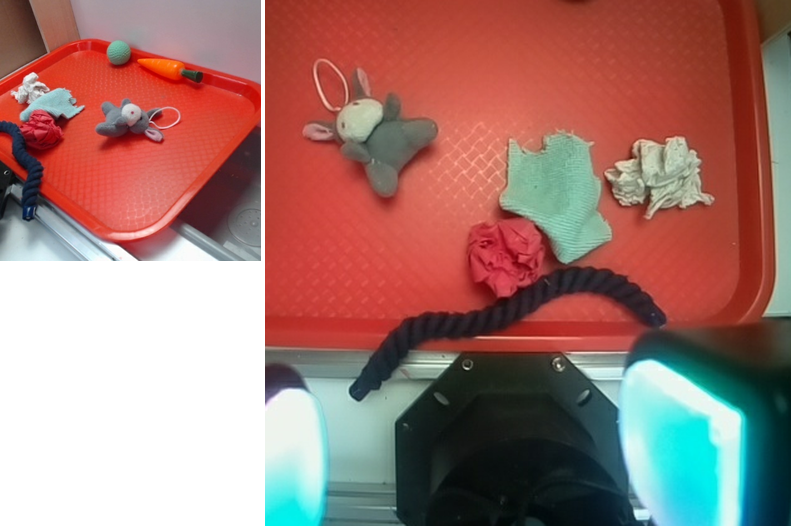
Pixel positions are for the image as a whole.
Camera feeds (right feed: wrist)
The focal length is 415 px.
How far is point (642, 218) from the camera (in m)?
0.291
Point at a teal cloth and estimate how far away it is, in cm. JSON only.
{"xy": [557, 194], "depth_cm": 26.0}
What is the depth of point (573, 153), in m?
0.263
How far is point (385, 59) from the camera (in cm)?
29.2
